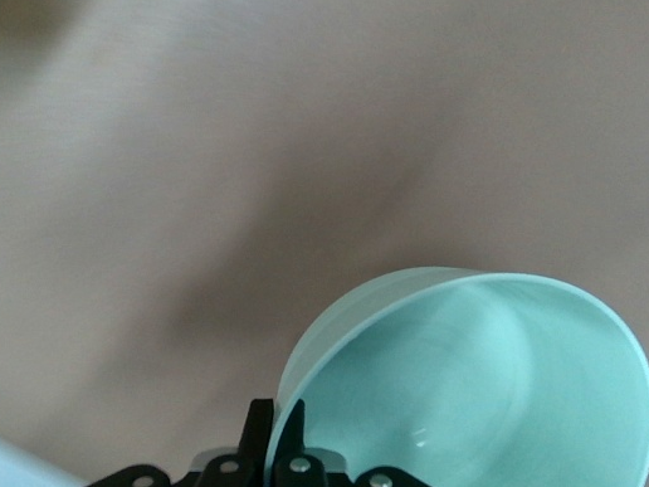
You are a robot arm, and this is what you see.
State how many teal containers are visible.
There is one teal container.
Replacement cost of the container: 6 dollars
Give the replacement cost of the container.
6 dollars
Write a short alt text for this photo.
A black gripper holds a light teal cup by its rim above a plain, blurry surface.
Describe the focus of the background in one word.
Blurry
What's the camera depth reading for the bowl @ (491,403)? Use mm. Answer in JSON.
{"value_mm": 192}
